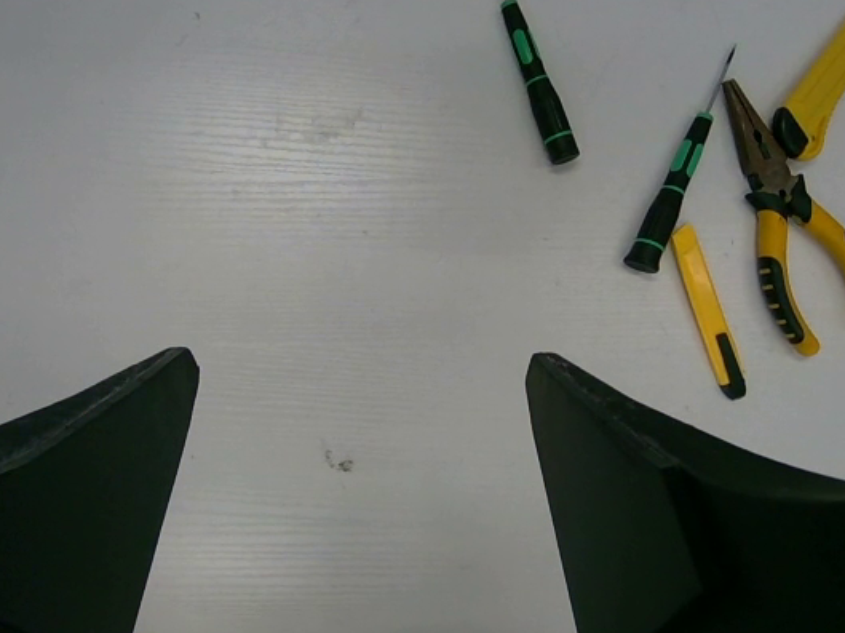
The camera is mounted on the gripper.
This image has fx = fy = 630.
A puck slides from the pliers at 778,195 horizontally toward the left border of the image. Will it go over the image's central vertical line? Yes
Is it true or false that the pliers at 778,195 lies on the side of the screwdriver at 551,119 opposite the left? True
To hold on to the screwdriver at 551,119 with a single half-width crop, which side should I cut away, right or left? Left
